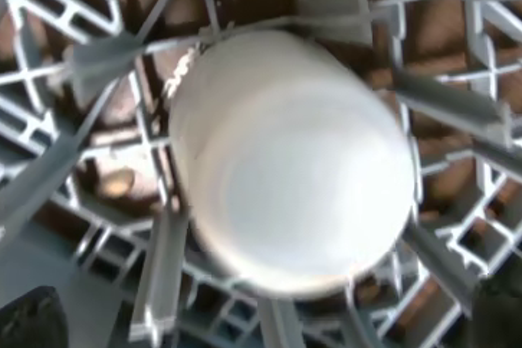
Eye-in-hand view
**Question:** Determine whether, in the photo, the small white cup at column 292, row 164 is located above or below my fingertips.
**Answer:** Above.

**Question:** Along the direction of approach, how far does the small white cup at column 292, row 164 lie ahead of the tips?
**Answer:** Around 27 mm.

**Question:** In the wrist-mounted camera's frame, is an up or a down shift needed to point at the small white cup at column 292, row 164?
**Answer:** Up.

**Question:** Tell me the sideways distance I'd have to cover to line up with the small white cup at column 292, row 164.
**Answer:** Right 8 mm.

